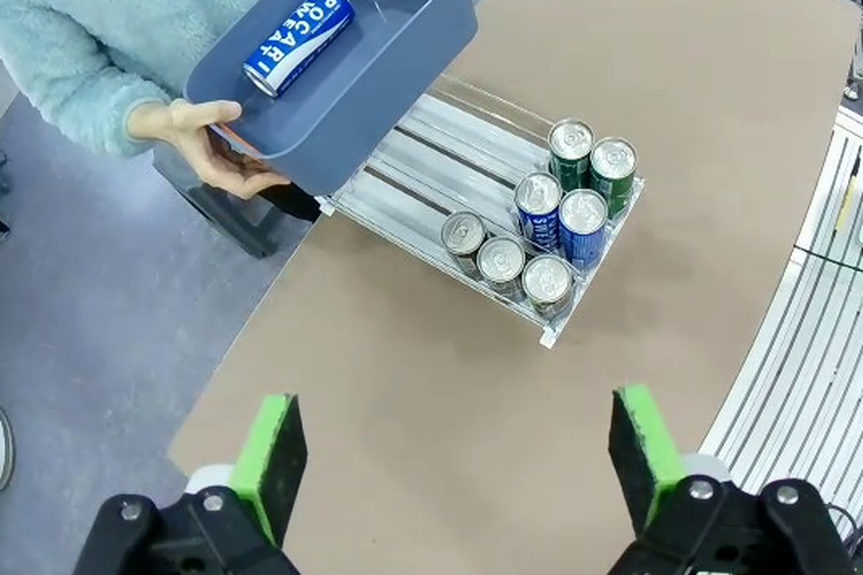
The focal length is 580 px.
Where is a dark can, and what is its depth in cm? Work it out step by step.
Pixel: (537, 197)
Opposite edges: (518, 210), (558, 213)
Size in pixels = sqrt((558 - 518)^2 + (213 - 210)^2) = 40 px
Physical size ≈ 4.3 cm
Distance = focal length * physical size / size in pixels = 580 * 4.3 / 40 = 62.4 cm
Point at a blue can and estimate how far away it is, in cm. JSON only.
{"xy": [324, 13], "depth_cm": 60.3}
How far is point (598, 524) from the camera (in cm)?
60.6
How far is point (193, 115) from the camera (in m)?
0.530
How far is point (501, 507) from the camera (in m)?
0.634
